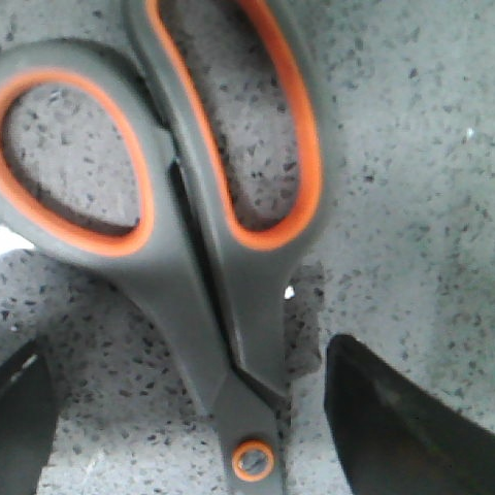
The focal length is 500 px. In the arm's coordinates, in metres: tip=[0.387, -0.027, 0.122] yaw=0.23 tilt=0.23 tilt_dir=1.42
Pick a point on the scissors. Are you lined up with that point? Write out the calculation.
Scissors: at (213, 304)
Where the gripper would land: (193, 369)
Gap right in the picture ≈ 0.006 m
Gap up in the picture ≈ 0.015 m
Picture right, in the arm's axes = (cos(yaw), sin(yaw)) = (cos(0.23), sin(0.23)) = (0.974, 0.228)
Picture up, in the arm's axes = (-sin(yaw), cos(yaw)) = (-0.228, 0.974)
Move = gap right · picture right + gap up · picture up = 0.006 · (0.974, 0.228) + 0.015 · (-0.228, 0.974) = (0.002, 0.016) m
Goal = tip + move = (0.387, -0.027) + (0.002, 0.016) = (0.389, -0.011) m
Length of the move = √(0.002² + 0.016²) = 0.016 m
Lined up (within 0.02 m)? 0.016 < 0.02, so yes
